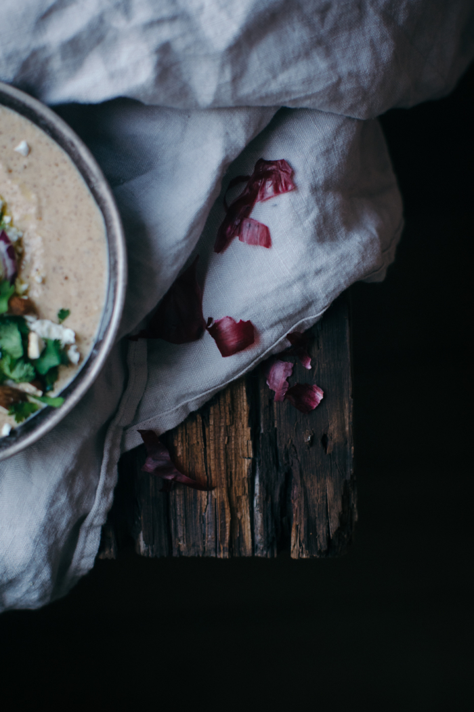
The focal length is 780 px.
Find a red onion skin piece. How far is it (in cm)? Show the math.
Pixel: (252, 195)
Endpoints: (214, 251), (284, 160)
Span in the image = √((284 − 214)² + (251 − 160)²) = 115 px
Actual span ≈ 6.5 cm
Depth = focal length × actual span ÷ span in the image = 780 × 6.5 ÷ 115 = 44.1 cm
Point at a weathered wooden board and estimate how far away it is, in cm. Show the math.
Pixel: (253, 468)
Endpoints: (101, 555), (351, 397)
Span in the image = √((351 − 101)² + (555 − 397)²) = 296 px
Actual span ≈ 18.2 cm
Depth = focal length × actual span ÷ span in the image = 780 × 18.2 ÷ 296 = 48.0 cm
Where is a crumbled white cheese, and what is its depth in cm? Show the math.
Pixel: (51, 330)
Endpoints: (25, 318), (75, 340)
Span in the image = √((75 − 25)² + (340 − 318)²) = 55 px
Actual span ≈ 2.9 cm
Depth = focal length × actual span ÷ span in the image = 780 × 2.9 ÷ 55 = 41.1 cm
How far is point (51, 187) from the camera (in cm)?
40.4
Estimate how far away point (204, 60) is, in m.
0.407
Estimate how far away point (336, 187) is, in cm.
44.8
